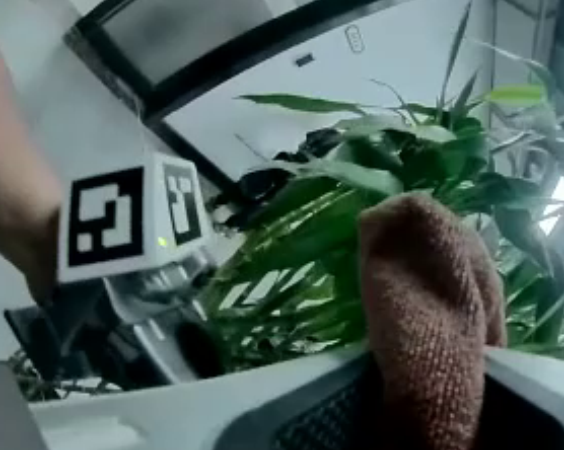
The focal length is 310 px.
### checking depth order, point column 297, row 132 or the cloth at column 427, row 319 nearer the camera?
The cloth at column 427, row 319.

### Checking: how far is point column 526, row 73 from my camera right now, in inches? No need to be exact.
69 inches.

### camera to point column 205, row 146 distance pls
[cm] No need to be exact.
306 centimetres.

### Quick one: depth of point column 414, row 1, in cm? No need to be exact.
203 centimetres.

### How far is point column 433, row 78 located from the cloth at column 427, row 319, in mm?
3330 millimetres.

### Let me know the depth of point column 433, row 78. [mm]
2660 millimetres.

